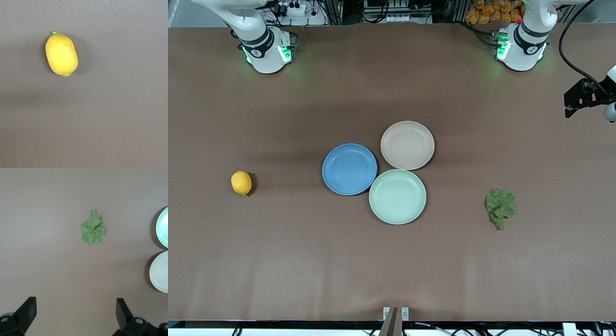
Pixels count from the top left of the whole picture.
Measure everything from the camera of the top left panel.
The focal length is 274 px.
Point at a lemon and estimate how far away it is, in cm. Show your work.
Location: (61, 53)
Edge pixels: (54, 31), (67, 75)
Apparent size = √((67 − 54)² + (75 − 31)²) = 46 px
Actual size ≈ 9.5 cm
Distance from the camera = focal length × actual size / apparent size = 274 × 9.5 / 46 = 56.6 cm
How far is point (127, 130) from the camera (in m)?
0.64
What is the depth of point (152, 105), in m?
0.62
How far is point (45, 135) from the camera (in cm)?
64.0
